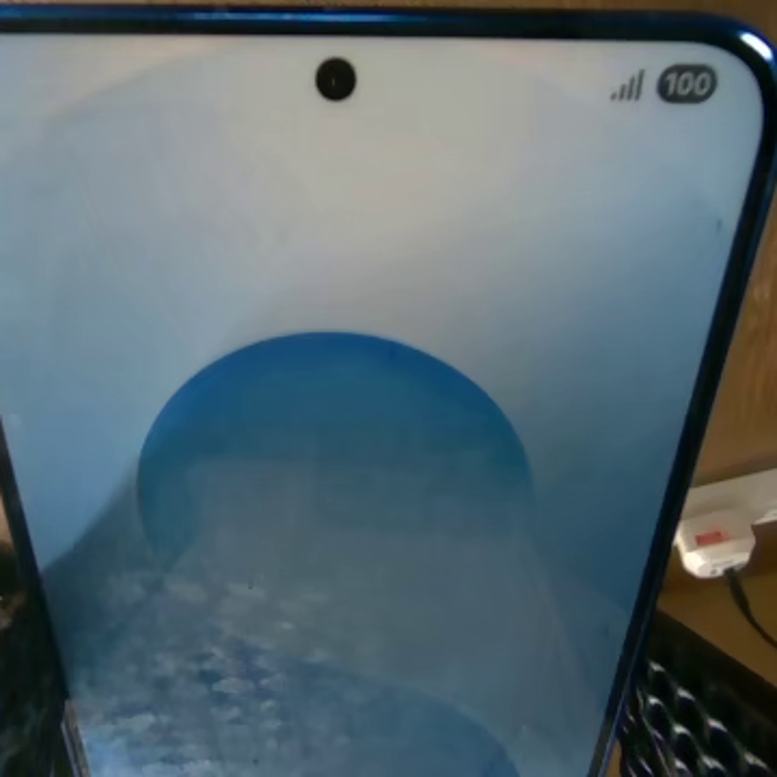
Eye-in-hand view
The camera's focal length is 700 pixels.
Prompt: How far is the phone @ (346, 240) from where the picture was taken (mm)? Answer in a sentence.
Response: The phone @ (346, 240) sits about 66 millimeters away.

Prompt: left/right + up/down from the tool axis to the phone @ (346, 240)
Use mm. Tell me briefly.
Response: 1 millimeter right and 56 millimeters up in the tool frame.

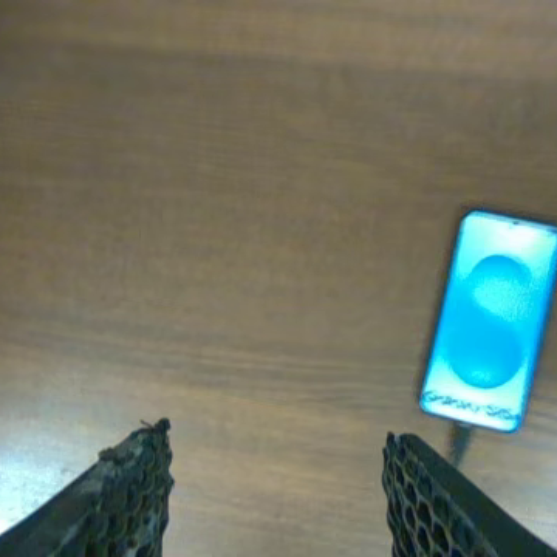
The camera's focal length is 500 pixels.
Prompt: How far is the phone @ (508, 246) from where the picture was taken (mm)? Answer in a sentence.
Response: The phone @ (508, 246) sits about 377 millimeters away.

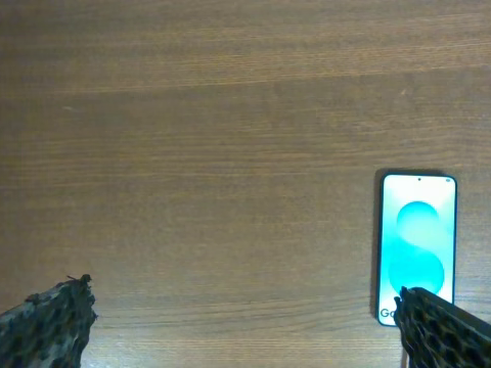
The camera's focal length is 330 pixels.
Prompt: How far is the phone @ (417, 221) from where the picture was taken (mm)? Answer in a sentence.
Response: The phone @ (417, 221) sits about 342 millimeters away.

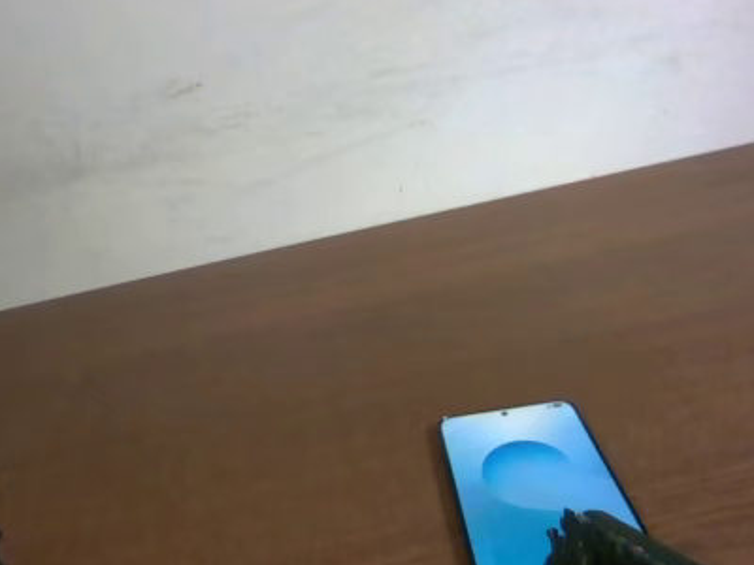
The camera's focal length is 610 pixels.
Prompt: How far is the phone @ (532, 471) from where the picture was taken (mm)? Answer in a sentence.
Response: The phone @ (532, 471) sits about 305 millimeters away.

